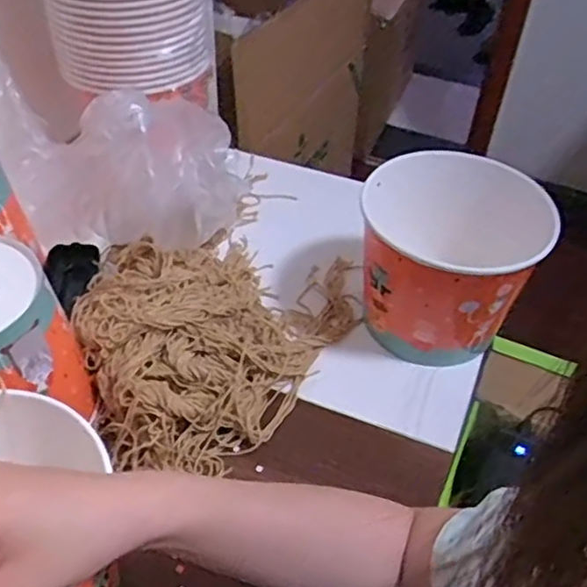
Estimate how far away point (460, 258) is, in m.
0.542
